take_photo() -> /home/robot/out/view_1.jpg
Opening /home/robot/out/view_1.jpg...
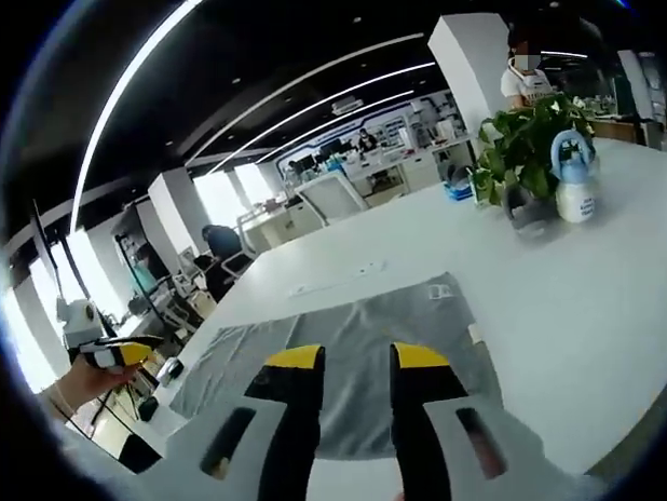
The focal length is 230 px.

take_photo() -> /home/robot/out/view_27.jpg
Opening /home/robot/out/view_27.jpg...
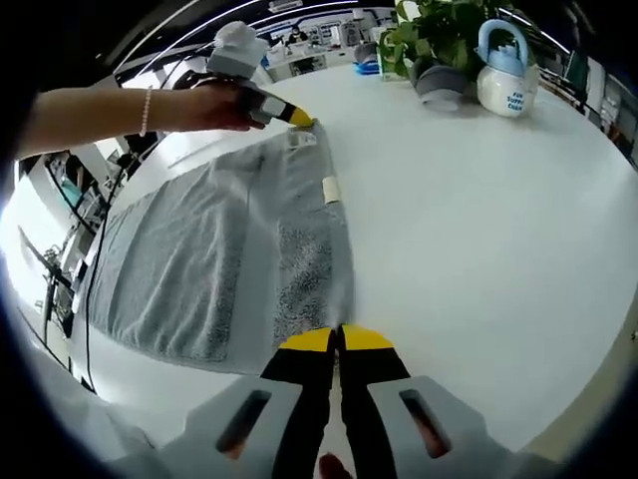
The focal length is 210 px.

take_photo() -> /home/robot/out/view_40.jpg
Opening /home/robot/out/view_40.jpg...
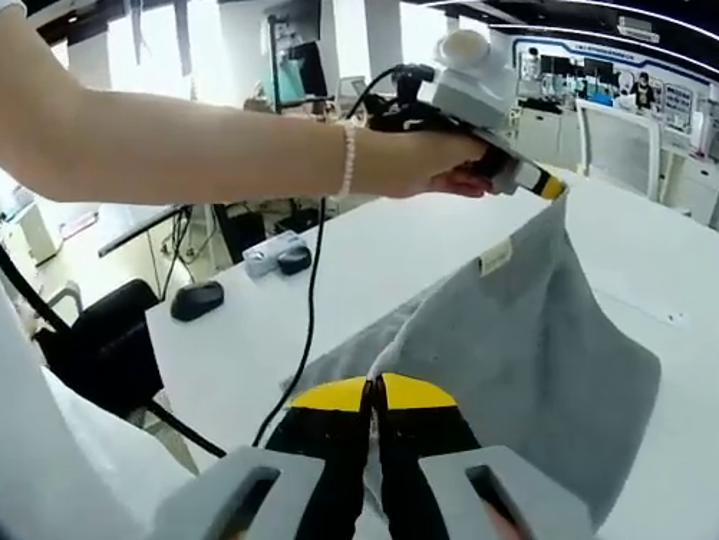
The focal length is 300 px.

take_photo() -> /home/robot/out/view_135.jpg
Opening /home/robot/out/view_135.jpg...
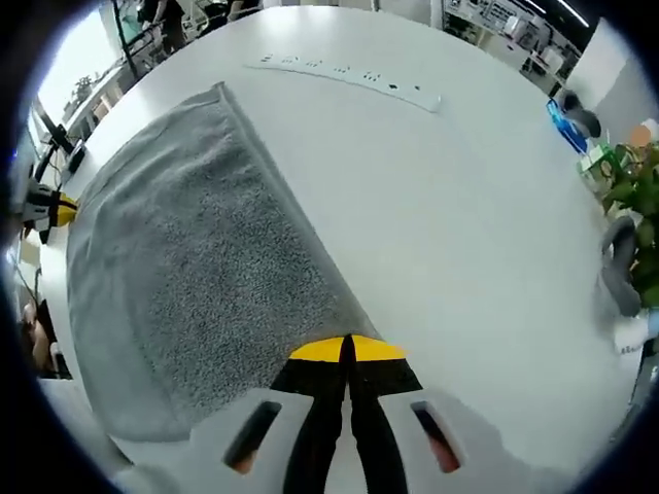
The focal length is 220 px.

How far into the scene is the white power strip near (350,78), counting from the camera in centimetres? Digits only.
21.0
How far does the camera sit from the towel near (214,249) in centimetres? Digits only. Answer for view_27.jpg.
19.1
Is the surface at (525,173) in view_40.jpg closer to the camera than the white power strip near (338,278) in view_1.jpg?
yes
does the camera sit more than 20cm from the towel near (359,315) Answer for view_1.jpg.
yes
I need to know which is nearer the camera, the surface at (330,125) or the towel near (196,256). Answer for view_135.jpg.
towel near (196,256)
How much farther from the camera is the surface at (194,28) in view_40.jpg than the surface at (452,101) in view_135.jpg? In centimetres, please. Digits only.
251.6
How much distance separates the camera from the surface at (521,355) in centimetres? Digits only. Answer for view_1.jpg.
19.6
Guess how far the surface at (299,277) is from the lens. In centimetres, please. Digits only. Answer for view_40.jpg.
49.9
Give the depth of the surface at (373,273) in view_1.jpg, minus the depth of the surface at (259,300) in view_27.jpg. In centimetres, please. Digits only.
42.2
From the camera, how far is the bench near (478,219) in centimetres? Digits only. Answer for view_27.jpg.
15.4
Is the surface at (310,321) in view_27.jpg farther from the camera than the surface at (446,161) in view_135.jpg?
no
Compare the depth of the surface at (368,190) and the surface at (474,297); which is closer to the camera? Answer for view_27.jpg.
surface at (474,297)
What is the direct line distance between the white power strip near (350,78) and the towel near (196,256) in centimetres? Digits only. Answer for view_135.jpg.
24.9
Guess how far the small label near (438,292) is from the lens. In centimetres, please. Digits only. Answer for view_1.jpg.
39.5
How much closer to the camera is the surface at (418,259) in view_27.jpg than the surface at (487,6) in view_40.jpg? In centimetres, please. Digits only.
381.6
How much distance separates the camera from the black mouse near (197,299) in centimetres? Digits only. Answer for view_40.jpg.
43.2
